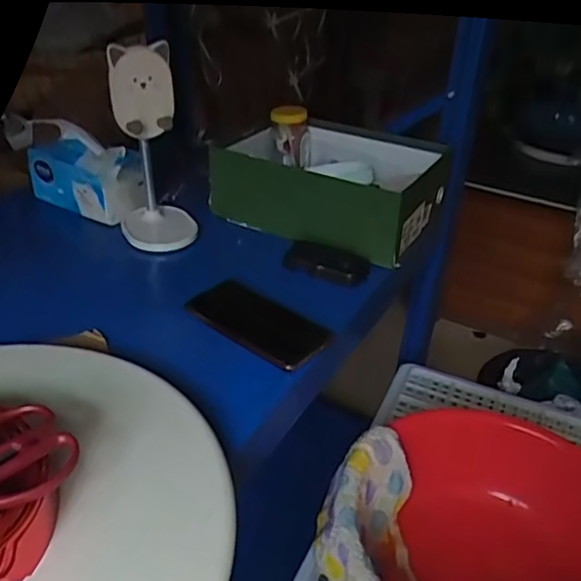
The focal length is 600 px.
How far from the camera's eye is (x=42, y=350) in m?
0.562

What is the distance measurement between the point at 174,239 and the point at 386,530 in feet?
1.564

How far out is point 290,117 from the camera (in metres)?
0.992

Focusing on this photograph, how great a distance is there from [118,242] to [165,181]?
12.0cm

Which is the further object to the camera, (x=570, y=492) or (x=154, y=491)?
(x=570, y=492)

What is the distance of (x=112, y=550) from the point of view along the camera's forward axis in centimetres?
41.6

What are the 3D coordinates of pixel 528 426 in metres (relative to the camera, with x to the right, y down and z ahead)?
(0.293, 0.168, 0.735)

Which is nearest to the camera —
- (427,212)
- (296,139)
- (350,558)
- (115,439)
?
(115,439)

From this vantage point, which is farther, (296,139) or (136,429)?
(296,139)

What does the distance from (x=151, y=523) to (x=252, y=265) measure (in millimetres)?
521

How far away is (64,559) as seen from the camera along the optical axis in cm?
41.1

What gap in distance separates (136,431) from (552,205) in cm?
128.8

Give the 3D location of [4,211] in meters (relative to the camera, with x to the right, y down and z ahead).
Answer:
(-0.481, -0.133, 1.003)

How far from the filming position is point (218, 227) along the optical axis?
2.923 ft

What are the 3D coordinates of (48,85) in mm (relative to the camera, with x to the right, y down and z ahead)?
(-523, -444, 1292)

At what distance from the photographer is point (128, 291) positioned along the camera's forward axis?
91.2 cm

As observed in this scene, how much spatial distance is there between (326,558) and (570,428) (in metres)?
0.467

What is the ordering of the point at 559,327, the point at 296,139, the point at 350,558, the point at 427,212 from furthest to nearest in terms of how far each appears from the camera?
the point at 559,327 → the point at 296,139 → the point at 427,212 → the point at 350,558

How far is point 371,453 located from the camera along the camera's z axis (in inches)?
26.90

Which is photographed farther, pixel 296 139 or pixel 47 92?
pixel 47 92

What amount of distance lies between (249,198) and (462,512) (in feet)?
1.638

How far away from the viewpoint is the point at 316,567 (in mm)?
661

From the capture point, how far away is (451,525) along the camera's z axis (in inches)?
28.48
